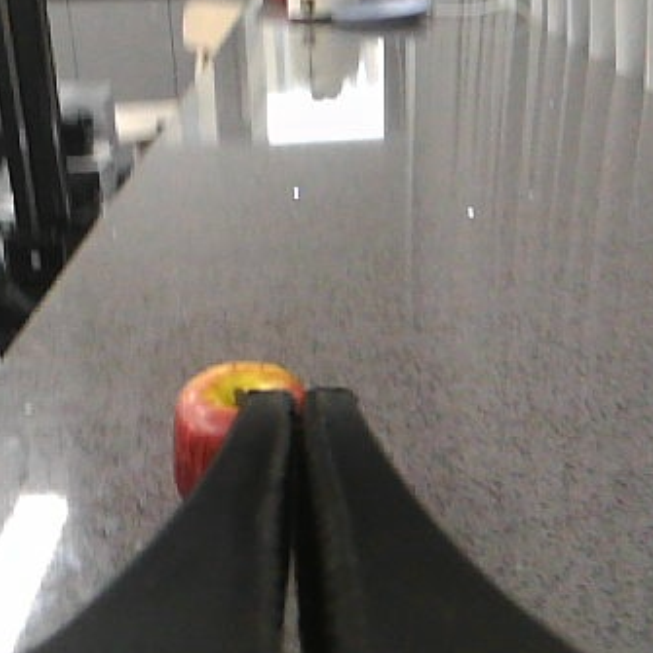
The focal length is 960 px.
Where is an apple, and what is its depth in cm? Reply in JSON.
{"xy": [211, 396], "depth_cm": 44.3}
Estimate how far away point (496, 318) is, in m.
0.640
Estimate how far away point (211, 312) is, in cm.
68.3
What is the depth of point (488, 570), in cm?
41.3
